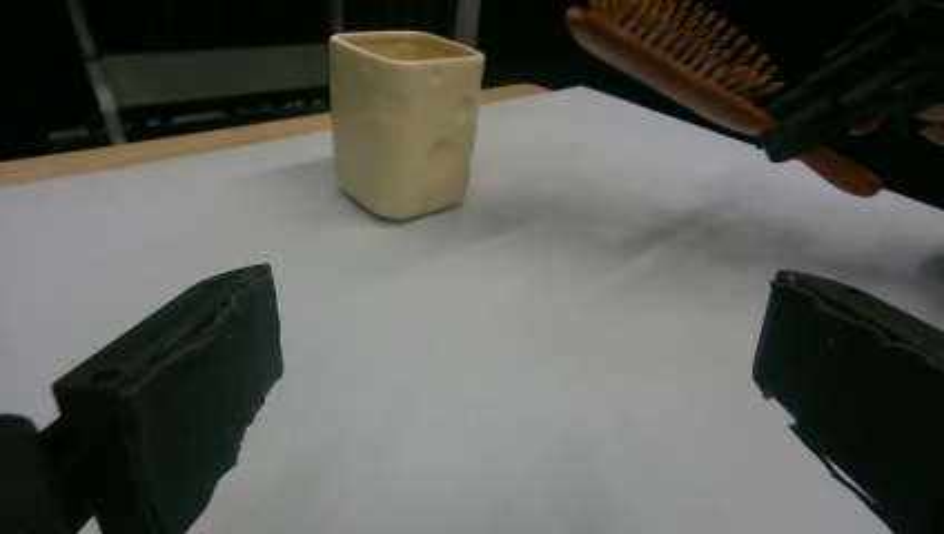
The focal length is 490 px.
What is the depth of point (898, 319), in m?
0.07
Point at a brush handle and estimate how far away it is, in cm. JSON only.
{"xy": [608, 41], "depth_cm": 26.7}
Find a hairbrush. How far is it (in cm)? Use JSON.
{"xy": [664, 38], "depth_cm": 27.9}
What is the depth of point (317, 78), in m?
1.76
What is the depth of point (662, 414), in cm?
23.2
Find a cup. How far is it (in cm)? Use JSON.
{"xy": [404, 72], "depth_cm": 28.1}
